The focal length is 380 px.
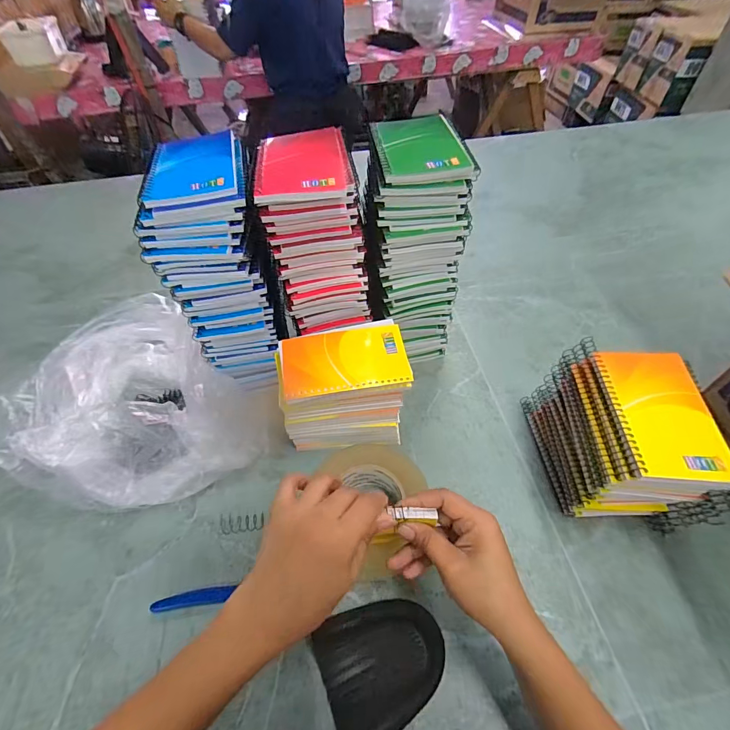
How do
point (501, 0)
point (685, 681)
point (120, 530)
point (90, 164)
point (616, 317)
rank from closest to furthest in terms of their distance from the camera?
point (685, 681), point (120, 530), point (616, 317), point (90, 164), point (501, 0)

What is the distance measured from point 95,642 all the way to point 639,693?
1.661 feet

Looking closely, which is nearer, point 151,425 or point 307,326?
point 151,425

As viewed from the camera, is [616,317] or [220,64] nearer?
[616,317]

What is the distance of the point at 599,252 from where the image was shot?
2.369 ft

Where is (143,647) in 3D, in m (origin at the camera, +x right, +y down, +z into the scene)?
(-0.212, 0.271, 0.368)

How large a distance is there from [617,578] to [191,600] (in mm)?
434

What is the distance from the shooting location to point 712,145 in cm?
100.5

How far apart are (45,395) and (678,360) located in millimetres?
737

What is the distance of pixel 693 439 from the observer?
326 millimetres

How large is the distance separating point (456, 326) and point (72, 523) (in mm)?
566

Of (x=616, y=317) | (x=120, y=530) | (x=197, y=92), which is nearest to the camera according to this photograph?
(x=120, y=530)

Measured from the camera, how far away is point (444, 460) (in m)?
0.47

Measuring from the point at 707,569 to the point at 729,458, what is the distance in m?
0.16

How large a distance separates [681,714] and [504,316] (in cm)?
48.5

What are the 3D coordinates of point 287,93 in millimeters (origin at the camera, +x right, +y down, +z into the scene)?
(-279, -986, 1391)

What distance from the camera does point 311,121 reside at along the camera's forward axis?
140.2 centimetres

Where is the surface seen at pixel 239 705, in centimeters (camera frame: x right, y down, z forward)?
(-11.2, 30.5, 34.3)

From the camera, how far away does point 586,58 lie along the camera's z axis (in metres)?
1.92

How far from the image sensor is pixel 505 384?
54.1cm

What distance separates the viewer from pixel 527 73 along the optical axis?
1897 millimetres

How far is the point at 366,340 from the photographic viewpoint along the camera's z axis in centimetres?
41.8
